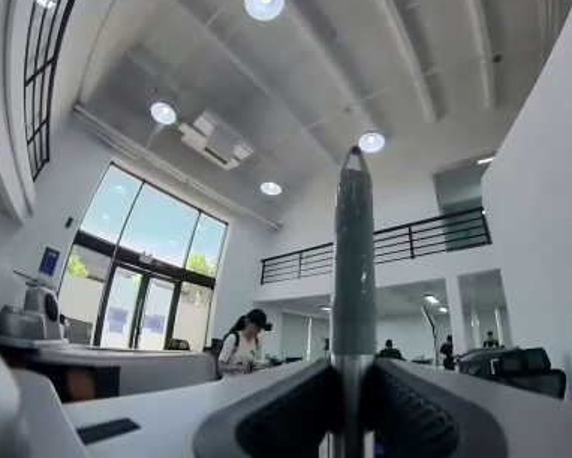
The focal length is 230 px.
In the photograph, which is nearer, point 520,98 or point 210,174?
point 520,98

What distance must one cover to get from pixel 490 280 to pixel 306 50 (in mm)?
5972

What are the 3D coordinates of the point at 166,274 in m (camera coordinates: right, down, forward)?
(-3.029, 1.082, 5.637)

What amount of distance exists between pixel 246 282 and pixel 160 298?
2.378m

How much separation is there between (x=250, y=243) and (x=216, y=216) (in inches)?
52.06

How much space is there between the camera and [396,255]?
4359mm

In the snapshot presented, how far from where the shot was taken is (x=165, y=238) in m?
5.878

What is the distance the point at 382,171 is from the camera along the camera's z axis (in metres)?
5.464

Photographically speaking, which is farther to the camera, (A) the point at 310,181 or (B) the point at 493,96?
(A) the point at 310,181

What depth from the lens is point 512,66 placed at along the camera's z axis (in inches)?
103.33

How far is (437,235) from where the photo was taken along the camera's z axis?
375.6cm

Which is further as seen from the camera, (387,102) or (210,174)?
(210,174)

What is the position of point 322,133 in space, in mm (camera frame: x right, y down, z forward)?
(867, -2509, 5711)

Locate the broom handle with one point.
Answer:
(352, 264)

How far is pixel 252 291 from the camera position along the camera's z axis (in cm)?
685.0

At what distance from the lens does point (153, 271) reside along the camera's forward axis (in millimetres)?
5475

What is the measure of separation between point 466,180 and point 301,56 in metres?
4.832

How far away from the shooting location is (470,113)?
4043 millimetres
